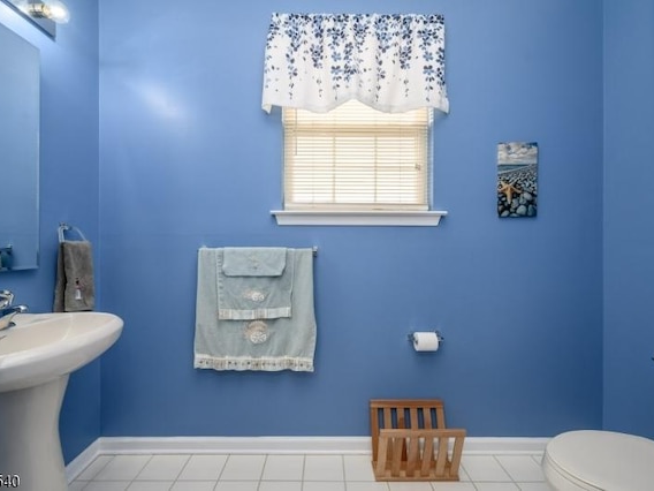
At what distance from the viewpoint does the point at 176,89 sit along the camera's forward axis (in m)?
1.67

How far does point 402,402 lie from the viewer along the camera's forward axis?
5.40 feet

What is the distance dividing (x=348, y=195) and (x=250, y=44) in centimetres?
90

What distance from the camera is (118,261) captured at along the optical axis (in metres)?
1.68

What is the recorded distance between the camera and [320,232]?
1.68 m

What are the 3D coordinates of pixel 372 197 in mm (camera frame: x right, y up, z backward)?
(237, 248, -1721)

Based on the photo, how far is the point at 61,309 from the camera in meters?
1.42

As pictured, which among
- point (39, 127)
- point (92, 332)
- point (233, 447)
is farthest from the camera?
point (233, 447)

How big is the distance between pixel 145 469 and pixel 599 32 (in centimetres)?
311

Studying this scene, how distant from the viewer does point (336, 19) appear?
1621 mm

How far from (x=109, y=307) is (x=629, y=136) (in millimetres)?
2667

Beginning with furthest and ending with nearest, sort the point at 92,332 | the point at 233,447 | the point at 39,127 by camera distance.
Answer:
the point at 233,447, the point at 39,127, the point at 92,332

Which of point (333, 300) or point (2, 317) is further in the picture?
point (333, 300)

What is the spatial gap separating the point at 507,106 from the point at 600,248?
34.1 inches

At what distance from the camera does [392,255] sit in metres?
1.68

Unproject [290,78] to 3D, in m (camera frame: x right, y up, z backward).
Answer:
(-0.18, 0.81, -1.61)

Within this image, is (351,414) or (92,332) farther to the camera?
(351,414)

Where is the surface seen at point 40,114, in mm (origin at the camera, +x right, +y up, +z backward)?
(-1181, 540, -1365)

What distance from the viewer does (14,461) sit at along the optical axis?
0.99 metres

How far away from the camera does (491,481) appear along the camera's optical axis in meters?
1.50

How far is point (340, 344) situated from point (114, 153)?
1498mm

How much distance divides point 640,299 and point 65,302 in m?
2.55

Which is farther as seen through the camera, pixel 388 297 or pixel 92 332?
pixel 388 297
